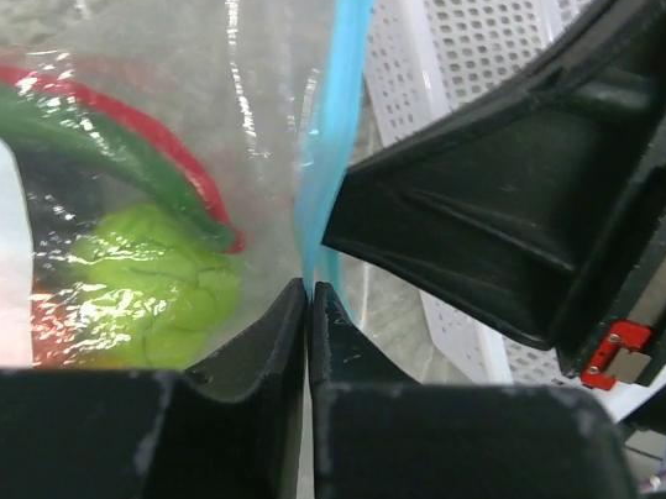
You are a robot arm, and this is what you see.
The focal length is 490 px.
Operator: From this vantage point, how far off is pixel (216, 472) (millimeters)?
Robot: Somewhere near 52 mm.
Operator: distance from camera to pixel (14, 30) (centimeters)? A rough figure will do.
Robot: It's about 23 cm away.
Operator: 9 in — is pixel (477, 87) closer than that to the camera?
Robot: no
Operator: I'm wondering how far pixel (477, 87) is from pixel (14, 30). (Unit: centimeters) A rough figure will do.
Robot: Somewhere around 30 cm.
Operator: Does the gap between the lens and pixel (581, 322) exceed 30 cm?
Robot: no
